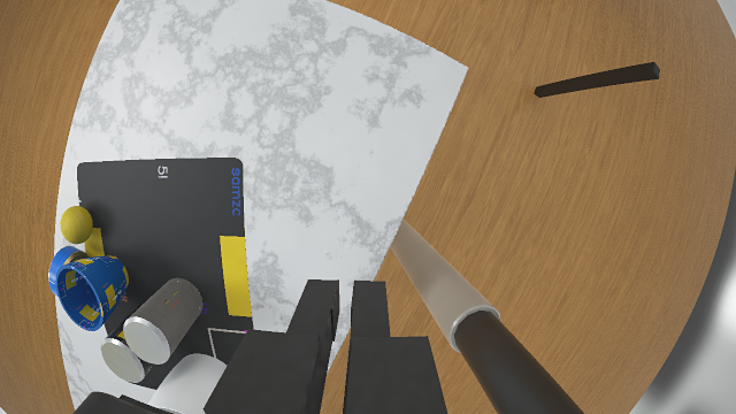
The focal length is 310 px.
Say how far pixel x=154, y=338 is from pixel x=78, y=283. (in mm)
201 mm

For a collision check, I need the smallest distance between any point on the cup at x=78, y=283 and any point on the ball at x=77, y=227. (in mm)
26 mm

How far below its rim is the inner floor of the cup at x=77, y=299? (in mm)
93 mm

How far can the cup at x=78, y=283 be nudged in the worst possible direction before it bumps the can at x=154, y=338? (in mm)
51 mm

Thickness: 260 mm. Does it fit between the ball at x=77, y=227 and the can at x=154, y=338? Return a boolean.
false

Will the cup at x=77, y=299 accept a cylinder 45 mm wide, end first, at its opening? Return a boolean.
true

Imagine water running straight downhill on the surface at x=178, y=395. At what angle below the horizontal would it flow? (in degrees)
89 deg

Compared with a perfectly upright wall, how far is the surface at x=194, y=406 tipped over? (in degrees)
0 deg

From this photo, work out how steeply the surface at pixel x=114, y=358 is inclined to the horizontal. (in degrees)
0 deg

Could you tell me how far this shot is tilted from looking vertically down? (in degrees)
13 deg

